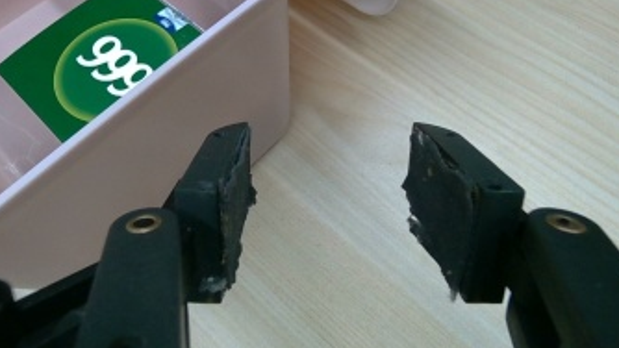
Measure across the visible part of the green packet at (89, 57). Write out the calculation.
True size ~ 7.3 cm
Opposite edges: (28, 105), (161, 2)
Size in the image = sqrt((161 - 28)**2 + (105 - 2)**2) = 168 px
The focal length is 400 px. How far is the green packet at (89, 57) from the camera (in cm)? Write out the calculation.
Depth = focal length * true size / size in the image = 400 * 7.3 / 168 = 17.4 cm
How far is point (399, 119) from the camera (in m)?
0.246
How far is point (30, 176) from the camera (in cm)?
10.0
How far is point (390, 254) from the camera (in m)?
0.212
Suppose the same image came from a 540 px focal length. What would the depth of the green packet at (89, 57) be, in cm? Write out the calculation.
Depth = focal length * true size / size in the image = 540 * 7.3 / 168 = 23.5 cm
